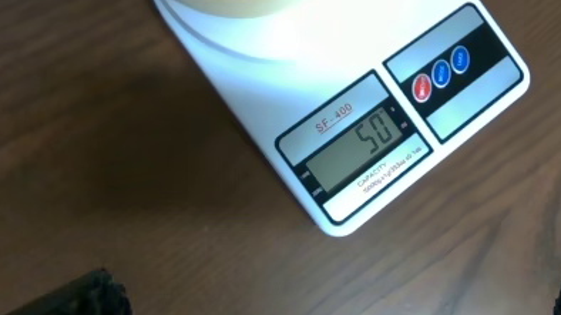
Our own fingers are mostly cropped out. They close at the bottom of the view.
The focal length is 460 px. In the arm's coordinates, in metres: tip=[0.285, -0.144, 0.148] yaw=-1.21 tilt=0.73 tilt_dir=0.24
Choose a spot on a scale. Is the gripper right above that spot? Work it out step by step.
Scale: at (362, 77)
Where the gripper would land: (311, 281)
Gap right in the picture: about 0.022 m
Gap up in the picture: about 0.105 m
Picture right, in the arm's axes = (cos(yaw), sin(yaw)) = (cos(-1.21), sin(-1.21)) = (0.353, -0.936)
Picture up, in the arm's axes = (-sin(yaw), cos(yaw)) = (0.936, 0.353)
Move = gap right * picture right + gap up * picture up = 0.022 * (0.353, -0.936) + 0.105 * (0.936, 0.353) = (0.106, 0.016) m
Target = tip + move = (0.285, -0.144) + (0.106, 0.016) = (0.391, -0.128) m
Distance to move = sqrt(0.106^2 + 0.016^2) = 0.107 m
Lined up (within 0.02 m)? 0.107 >= 0.02, so no
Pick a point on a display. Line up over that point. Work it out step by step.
Display: at (372, 137)
Where the gripper would land: (311, 281)
Gap right in the picture: about 0.029 m
Gap up in the picture: about 0.074 m
Picture right, in the arm's axes = (cos(yaw), sin(yaw)) = (cos(-1.21), sin(-1.21)) = (0.353, -0.936)
Picture up, in the arm's axes = (-sin(yaw), cos(yaw)) = (0.936, 0.353)
Move = gap right * picture right + gap up * picture up = 0.029 * (0.353, -0.936) + 0.074 * (0.936, 0.353) = (0.080, -0.001) m
Target = tip + move = (0.285, -0.144) + (0.080, -0.001) = (0.365, -0.145) m
Distance to move = sqrt(0.080^2 + (-0.001)^2) = 0.080 m
Lined up before the move (within 0.02 m)? 0.080 >= 0.02, so no
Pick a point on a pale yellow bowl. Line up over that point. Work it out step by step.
Pale yellow bowl: at (235, 4)
Where the gripper would land: (311, 281)
Gap right in the picture: about -0.039 m
Gap up in the picture: about 0.113 m
Picture right, in the arm's axes = (cos(yaw), sin(yaw)) = (cos(-1.21), sin(-1.21)) = (0.353, -0.936)
Picture up, in the arm's axes = (-sin(yaw), cos(yaw)) = (0.936, 0.353)
Move = gap right * picture right + gap up * picture up = -0.039 * (0.353, -0.936) + 0.113 * (0.936, 0.353) = (0.092, 0.076) m
Target = tip + move = (0.285, -0.144) + (0.092, 0.076) = (0.377, -0.068) m
Distance to move = sqrt(0.092^2 + 0.076^2) = 0.119 m
Lined up before the move (within 0.02 m)? 0.119 >= 0.02, so no
